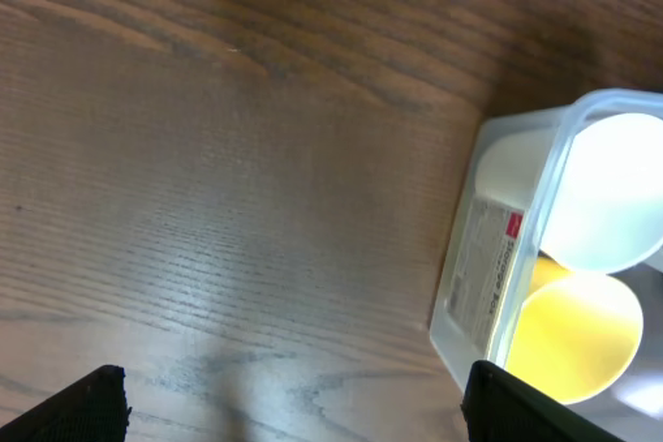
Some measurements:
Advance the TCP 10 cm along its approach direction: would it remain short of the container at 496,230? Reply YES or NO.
YES

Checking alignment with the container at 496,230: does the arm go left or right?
Right

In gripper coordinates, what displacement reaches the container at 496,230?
Right: 11.5 cm; down: 2.6 cm; forward: 13.7 cm

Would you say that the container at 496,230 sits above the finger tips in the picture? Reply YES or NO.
YES

